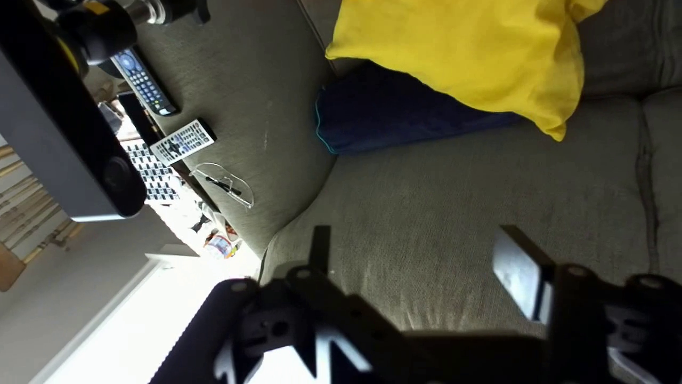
Guess how far the navy pillow at x=394, y=114 is from the lens.
(a) 273.8cm
(b) 137.3cm
(c) 68.9cm

(c)

Guess how far the yellow pillow at x=469, y=53 is from the lens.
(a) 50.7cm
(b) 33.5cm
(c) 22.1cm

(a)

Guess how far pixel x=18, y=210 is from the lens.
(a) 247.7cm
(b) 160.8cm

(b)

Guess how far pixel x=389, y=158 is from the lens.
(a) 7.9cm
(b) 73.6cm
(c) 34.9cm
(d) 16.6cm

(b)

Guess how far pixel x=520, y=263 is from the lens.
(a) 25.4cm
(b) 14.1cm

(b)

Guess how far pixel x=225, y=173 is from the lens.
(a) 589.3cm
(b) 79.5cm
(c) 302.2cm
(d) 155.0cm

(b)

